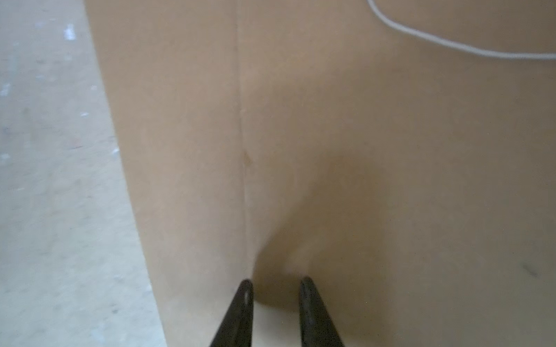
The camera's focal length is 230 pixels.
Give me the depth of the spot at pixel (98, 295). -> 11.7 centimeters
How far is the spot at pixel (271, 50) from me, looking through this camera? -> 8.5 centimeters
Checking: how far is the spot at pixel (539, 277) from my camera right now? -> 7.8 centimeters
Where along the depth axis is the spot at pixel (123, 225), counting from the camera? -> 11.1 centimeters
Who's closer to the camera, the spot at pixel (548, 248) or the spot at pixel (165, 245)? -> the spot at pixel (548, 248)
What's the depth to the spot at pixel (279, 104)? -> 8.5 centimeters
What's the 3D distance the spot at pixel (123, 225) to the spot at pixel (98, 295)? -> 3.7 centimeters
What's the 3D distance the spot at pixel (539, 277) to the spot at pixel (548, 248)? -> 0.9 centimeters
